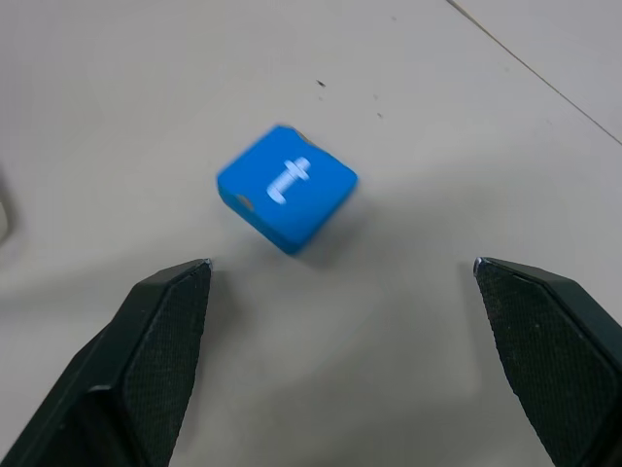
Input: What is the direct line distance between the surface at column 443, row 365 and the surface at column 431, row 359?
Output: 0.3 centimeters
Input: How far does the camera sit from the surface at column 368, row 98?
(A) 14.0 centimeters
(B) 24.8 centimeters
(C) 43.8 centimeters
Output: (A) 14.0 centimeters
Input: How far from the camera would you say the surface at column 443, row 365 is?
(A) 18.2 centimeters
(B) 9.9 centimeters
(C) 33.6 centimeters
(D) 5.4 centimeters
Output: (B) 9.9 centimeters
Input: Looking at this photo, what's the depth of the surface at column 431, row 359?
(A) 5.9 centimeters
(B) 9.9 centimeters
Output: (B) 9.9 centimeters
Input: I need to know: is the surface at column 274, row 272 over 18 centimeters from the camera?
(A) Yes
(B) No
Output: (B) No
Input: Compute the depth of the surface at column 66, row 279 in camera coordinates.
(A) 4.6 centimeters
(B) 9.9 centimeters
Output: (B) 9.9 centimeters
